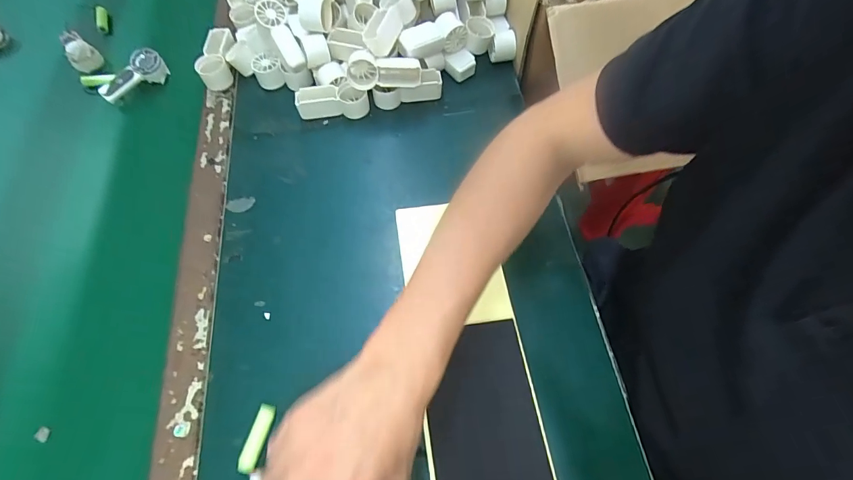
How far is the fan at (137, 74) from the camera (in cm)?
58.8
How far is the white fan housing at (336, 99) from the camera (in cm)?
53.7
